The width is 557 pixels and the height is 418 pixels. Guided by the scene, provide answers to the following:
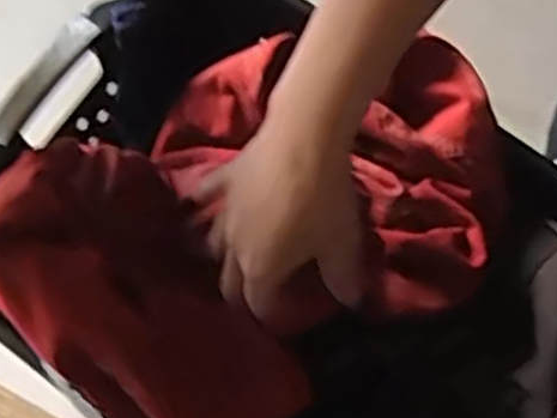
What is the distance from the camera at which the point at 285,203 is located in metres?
0.461

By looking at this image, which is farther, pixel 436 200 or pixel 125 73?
pixel 125 73

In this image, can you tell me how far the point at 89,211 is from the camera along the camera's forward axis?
2.141ft

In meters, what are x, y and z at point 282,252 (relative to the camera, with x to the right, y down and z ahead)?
(0.002, 0.024, 0.479)

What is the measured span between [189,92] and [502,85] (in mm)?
490

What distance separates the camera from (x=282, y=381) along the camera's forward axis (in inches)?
23.71

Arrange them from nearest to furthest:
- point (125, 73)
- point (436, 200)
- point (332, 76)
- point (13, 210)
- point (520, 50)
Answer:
point (332, 76) → point (13, 210) → point (436, 200) → point (125, 73) → point (520, 50)

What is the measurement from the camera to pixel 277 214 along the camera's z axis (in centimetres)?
46.6

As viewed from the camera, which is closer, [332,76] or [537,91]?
[332,76]

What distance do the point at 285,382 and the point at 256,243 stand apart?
16.0 centimetres

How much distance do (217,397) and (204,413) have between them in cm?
1.5

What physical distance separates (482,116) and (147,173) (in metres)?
0.273

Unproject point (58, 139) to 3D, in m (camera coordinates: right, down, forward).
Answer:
(-0.192, -0.061, 0.740)

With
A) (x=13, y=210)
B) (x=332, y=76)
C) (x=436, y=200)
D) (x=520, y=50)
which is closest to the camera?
(x=332, y=76)

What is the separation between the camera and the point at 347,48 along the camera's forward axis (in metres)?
0.415

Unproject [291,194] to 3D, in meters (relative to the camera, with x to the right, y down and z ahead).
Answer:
(0.007, -0.008, 0.456)

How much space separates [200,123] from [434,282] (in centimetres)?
23.1

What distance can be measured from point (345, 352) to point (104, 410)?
19.0 cm

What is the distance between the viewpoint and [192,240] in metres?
0.688

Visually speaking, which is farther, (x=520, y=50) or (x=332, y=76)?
(x=520, y=50)

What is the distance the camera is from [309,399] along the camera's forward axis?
2.020ft

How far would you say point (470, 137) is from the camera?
70.2cm

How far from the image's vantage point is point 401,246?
26.57 inches
